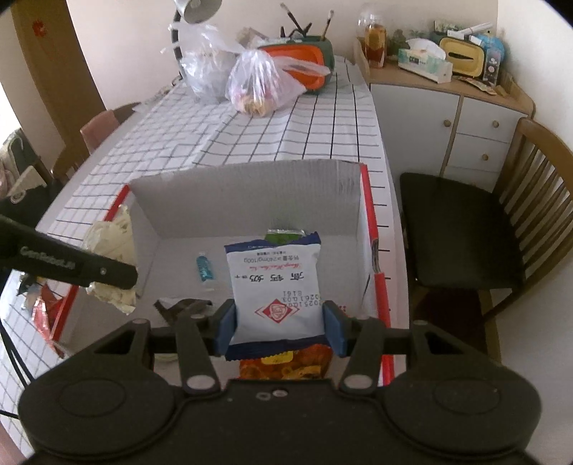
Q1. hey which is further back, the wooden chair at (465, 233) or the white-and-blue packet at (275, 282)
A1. wooden chair

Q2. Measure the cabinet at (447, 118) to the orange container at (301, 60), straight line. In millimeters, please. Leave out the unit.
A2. 479

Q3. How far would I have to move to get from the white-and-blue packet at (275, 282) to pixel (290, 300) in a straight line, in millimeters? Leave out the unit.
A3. 12

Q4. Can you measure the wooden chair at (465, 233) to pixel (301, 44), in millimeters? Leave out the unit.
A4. 673

